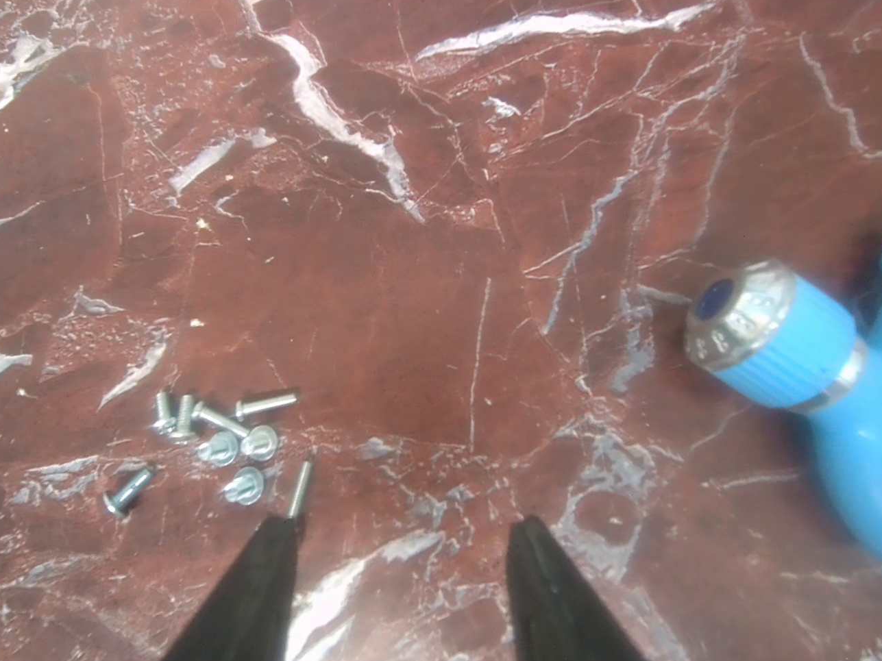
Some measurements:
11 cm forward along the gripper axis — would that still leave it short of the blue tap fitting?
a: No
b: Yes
a
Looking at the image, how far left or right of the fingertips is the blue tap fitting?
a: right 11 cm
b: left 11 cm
a
